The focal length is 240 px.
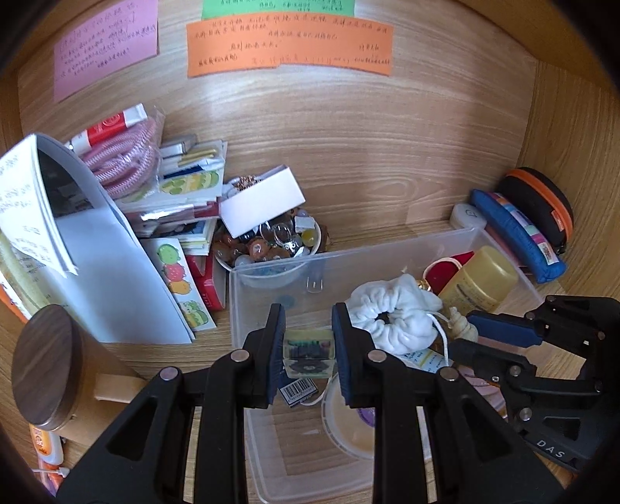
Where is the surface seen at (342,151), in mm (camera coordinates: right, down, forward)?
(37, -112, 248)

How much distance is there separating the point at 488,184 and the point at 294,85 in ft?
1.170

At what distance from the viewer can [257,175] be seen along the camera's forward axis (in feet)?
0.801

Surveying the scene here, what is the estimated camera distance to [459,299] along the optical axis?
15.5cm

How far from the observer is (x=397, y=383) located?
0.062 m

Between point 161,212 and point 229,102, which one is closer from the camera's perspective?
point 161,212

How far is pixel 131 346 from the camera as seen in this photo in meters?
0.184

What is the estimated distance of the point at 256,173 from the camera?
242 mm

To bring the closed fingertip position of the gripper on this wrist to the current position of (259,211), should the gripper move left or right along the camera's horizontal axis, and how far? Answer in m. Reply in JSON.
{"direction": "left", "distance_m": 0.043}

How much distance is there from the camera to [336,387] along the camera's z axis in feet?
0.377

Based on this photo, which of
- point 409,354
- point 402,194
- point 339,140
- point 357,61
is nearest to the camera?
point 409,354

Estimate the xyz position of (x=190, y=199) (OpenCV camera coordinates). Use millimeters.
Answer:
(-76, -33, 136)

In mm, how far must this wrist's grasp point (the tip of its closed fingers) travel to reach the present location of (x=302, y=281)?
77

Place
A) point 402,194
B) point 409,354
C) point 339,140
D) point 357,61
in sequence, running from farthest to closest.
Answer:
1. point 402,194
2. point 339,140
3. point 357,61
4. point 409,354

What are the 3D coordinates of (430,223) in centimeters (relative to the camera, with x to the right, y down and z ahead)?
(19.1, -4.5, 34.3)

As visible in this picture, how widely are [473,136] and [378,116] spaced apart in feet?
0.556

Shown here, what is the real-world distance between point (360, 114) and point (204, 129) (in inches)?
6.41

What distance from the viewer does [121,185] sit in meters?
0.124

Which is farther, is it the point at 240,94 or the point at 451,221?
the point at 451,221

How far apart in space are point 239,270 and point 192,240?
43 mm

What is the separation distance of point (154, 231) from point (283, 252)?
111 millimetres

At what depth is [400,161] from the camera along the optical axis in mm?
269

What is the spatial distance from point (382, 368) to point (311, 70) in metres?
0.243

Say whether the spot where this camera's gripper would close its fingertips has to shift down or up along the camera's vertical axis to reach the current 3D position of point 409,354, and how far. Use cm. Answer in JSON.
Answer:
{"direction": "down", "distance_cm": 2.8}

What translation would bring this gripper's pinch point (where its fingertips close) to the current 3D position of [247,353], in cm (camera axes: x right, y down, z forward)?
(-2.2, 0.2, -5.2)

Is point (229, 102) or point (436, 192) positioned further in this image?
point (436, 192)

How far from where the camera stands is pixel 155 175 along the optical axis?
0.139m
